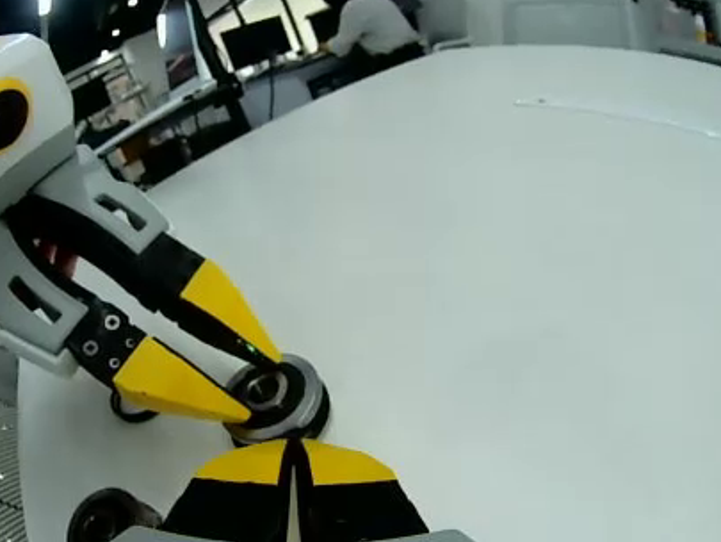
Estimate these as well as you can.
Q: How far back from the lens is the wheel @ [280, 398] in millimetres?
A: 132 millimeters.
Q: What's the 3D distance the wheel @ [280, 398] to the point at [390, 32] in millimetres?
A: 2043 millimeters.
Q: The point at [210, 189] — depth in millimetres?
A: 422 millimeters.
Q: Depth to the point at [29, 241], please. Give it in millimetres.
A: 98 millimeters.
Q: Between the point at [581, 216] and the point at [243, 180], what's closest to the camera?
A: The point at [581, 216].
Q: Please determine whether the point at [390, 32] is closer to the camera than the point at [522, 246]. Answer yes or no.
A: No.
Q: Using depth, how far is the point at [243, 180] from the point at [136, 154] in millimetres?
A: 3525 millimeters.
